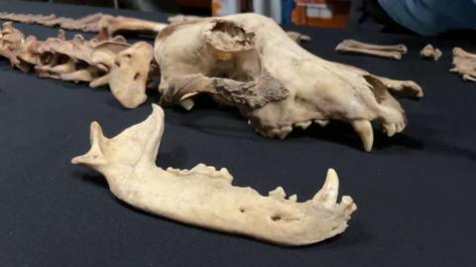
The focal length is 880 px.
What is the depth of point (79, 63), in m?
0.814
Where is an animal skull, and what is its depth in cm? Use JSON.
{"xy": [273, 77], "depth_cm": 64.1}
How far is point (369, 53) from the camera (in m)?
0.879
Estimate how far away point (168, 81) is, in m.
0.708
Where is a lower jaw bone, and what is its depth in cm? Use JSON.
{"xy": [210, 191], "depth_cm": 56.4}
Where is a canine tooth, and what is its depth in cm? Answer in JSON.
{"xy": [328, 190], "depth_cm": 54.2}
